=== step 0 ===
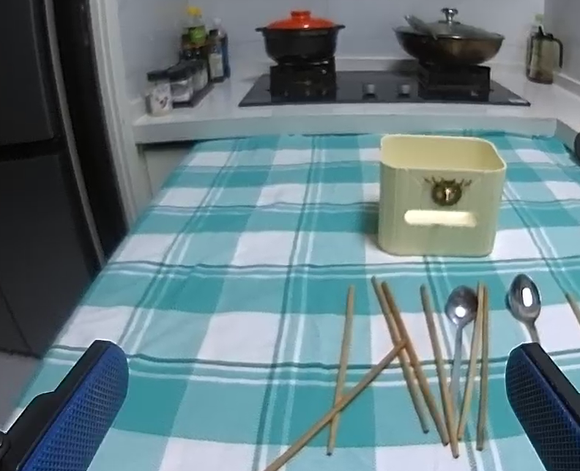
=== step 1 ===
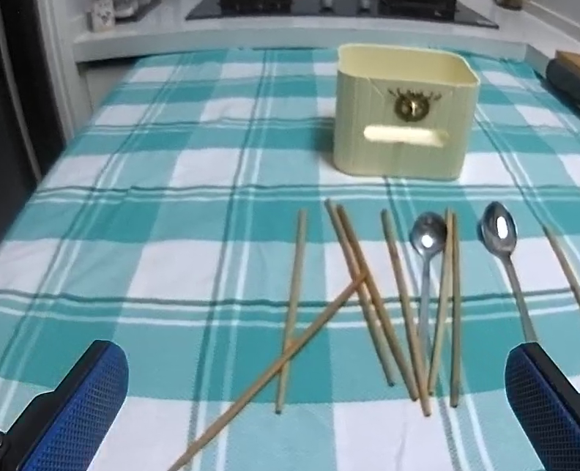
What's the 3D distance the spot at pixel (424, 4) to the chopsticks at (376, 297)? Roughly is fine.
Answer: Around 96cm.
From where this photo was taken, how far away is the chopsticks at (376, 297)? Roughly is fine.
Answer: Around 37cm.
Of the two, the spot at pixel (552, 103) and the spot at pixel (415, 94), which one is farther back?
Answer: The spot at pixel (552, 103).
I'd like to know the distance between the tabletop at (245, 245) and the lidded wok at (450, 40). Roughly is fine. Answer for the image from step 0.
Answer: Around 80cm.
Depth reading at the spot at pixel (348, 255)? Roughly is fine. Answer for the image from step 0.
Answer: Around 59cm.
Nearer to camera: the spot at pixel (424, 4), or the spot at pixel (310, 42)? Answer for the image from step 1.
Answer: The spot at pixel (310, 42).
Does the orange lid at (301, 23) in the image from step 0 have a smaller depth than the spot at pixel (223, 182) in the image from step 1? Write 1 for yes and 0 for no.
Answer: 0
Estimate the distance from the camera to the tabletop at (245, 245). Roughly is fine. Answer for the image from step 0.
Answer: Around 63cm.
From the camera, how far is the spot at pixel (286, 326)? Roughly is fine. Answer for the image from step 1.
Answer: Around 35cm.
